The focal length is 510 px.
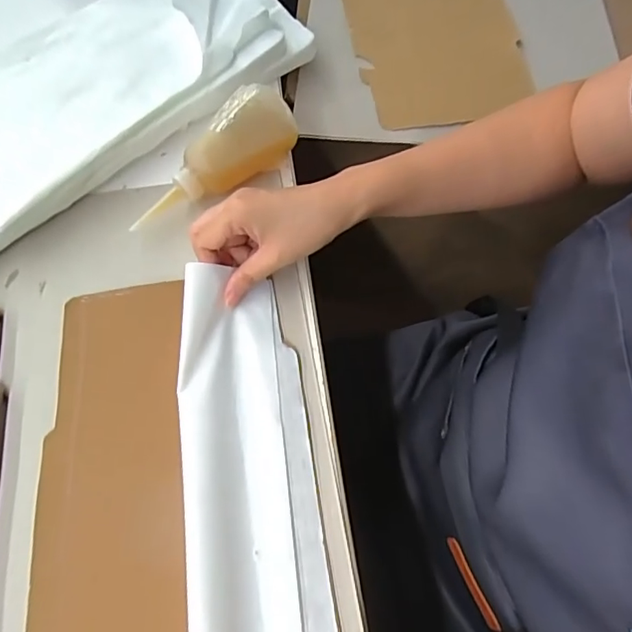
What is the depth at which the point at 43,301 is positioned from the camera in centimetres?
41.7

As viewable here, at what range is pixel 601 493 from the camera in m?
0.24

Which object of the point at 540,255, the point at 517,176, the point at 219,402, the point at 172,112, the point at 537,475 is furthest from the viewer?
the point at 540,255

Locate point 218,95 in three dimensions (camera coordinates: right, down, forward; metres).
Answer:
(-0.098, -0.219, 0.489)

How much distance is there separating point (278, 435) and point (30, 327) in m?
0.23

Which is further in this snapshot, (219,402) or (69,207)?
(69,207)

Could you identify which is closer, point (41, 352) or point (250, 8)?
point (41, 352)

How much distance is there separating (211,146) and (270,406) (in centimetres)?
22.7

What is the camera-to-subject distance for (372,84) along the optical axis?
0.57m

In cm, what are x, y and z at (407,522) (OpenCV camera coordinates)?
(10.2, 23.8, 60.2)

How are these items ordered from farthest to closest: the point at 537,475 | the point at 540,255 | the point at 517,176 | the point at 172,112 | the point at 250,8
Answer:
the point at 540,255
the point at 250,8
the point at 172,112
the point at 517,176
the point at 537,475

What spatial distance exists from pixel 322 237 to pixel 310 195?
0.107 ft

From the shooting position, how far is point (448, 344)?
0.53 m

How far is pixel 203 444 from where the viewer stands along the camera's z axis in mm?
356

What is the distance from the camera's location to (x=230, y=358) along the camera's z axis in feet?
1.27

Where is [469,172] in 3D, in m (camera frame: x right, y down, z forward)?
(0.120, -0.115, 0.408)

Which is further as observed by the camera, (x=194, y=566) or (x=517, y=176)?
(x=517, y=176)

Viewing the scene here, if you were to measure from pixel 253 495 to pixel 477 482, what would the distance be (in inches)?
5.77

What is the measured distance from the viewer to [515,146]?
40.3 centimetres

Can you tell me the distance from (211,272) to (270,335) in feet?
0.23

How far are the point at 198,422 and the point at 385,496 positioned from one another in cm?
33.0

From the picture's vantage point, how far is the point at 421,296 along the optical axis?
2.775 ft

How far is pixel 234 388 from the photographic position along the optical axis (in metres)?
0.38
